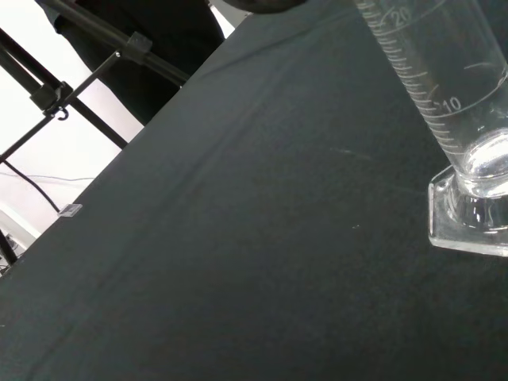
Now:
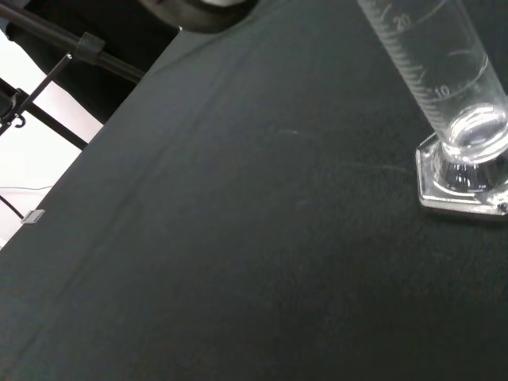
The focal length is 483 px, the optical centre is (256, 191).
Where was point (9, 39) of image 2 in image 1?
[57, 32]
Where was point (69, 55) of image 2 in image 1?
[117, 54]
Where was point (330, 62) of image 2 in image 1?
[388, 80]
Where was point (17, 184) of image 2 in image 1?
[52, 174]
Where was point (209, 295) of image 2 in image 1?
[248, 312]
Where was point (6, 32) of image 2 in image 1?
[55, 24]
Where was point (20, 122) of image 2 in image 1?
[63, 115]
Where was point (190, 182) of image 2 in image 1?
[233, 191]
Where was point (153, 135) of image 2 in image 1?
[196, 139]
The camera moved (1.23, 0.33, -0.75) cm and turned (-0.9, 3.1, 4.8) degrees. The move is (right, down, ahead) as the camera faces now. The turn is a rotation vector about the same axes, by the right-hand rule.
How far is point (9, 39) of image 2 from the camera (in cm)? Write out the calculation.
Same point in image 1: (57, 32)
Lens distortion: small
With the camera's turn undone = (57, 32) rotated by (0.9, -3.1, -4.8) degrees = (11, 38)
Parallax in x = 11 − 9 = 2 px, too small to triangulate
Depth by eye ≈ 131.6 cm
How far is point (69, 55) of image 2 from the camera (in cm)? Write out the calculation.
Same point in image 1: (117, 54)
Lens distortion: small
With the camera's turn undone = (117, 54) rotated by (0.9, -3.1, -4.8) degrees = (76, 57)
Parallax in x = 76 − 69 = 7 px, too small to triangulate
Depth by eye ≈ 70.0 cm
